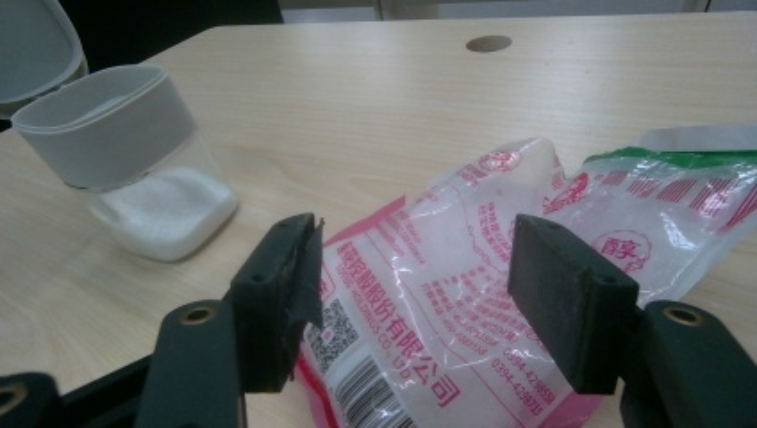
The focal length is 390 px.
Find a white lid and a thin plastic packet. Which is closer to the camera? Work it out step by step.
White lid: at (106, 125), depth ≈ 19.4 cm
Thin plastic packet: at (427, 357), depth ≈ 12.2 cm
Depths: 12.2 < 19.4
Closer: thin plastic packet
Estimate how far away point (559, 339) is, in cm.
7.8
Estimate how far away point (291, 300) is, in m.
0.07
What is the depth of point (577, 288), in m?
0.07
